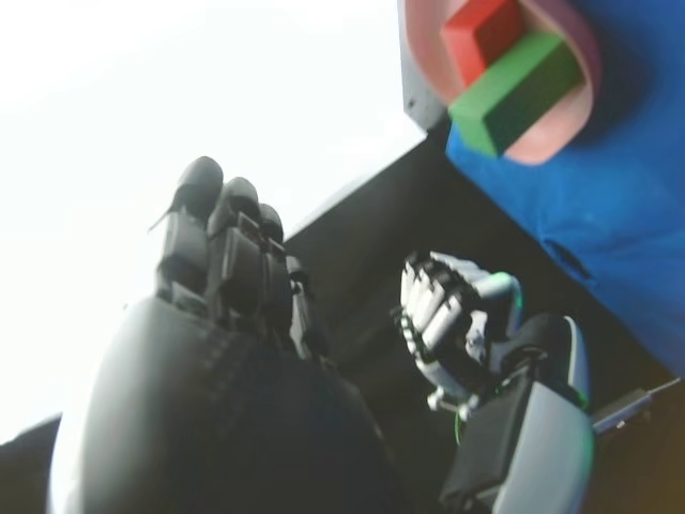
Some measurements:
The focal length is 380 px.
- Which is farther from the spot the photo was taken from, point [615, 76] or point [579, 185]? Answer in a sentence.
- Seen from the camera, of point [615, 76] and point [579, 185] the further one is point [579, 185].
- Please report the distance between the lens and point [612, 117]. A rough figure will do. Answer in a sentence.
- From where the picture was taken, point [612, 117] is about 19 cm away.
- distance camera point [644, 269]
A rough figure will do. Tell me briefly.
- Point [644, 269] appears at a camera distance of 28 cm.
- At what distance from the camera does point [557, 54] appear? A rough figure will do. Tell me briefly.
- Looking through the camera, point [557, 54] is about 17 cm away.
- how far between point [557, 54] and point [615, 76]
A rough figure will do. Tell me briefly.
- Between point [557, 54] and point [615, 76], the distance is 3 cm.
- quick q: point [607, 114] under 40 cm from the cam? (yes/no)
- yes
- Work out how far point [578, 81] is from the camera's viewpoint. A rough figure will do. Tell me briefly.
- The image puts point [578, 81] at a depth of 18 cm.
